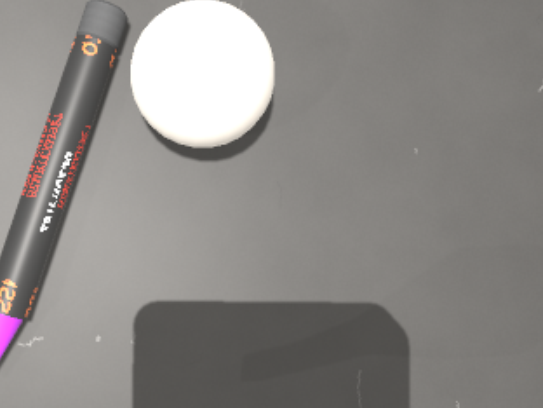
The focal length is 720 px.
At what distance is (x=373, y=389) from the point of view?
223 millimetres

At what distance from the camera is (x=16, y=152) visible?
0.681 ft

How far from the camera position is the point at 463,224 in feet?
0.770

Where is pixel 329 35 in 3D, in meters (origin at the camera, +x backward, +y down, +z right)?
(-0.231, -0.052, 0.018)

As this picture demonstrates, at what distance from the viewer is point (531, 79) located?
24.4cm

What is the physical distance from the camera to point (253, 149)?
0.731ft

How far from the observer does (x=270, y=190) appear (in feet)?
0.730

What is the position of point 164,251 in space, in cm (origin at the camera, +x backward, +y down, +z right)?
(-21.4, 1.4, -3.2)

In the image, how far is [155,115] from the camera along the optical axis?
0.190 metres

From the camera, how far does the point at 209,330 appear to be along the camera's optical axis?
0.215m
